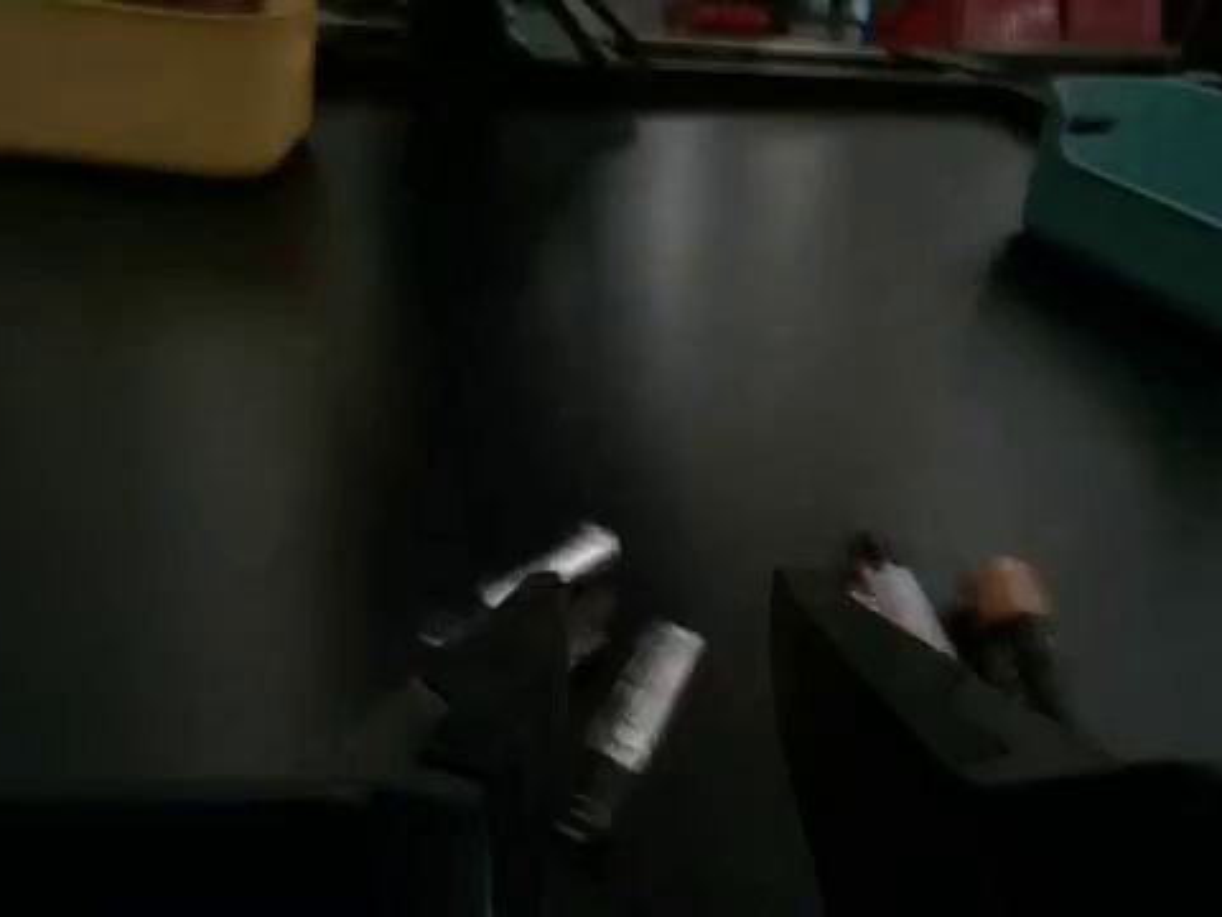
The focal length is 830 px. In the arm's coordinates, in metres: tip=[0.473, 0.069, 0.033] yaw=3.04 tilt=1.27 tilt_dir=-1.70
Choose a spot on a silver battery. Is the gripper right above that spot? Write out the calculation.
Silver battery: at (632, 699)
Spot straight below the gripper: (618, 790)
Offset right in the image: about 0.002 m
Offset up in the image: about 0.016 m
Image right, in the arm's axes = (cos(yaw), sin(yaw)) = (cos(3.04), sin(3.04)) = (-0.995, 0.101)
Image up, in the arm's axes = (-sin(yaw), cos(yaw)) = (-0.101, -0.995)
Move = offset right * image right + offset up * image up = 0.002 * (-0.995, 0.101) + 0.016 * (-0.101, -0.995) = (-0.004, -0.016) m
New position = tip + move = (0.473, 0.069) + (-0.004, -0.016) = (0.469, 0.053) m
Distance to move = sqrt((-0.004)^2 + (-0.016)^2) = 0.016 m
Lined up (within 0.02 m)? 0.016 < 0.02, so yes
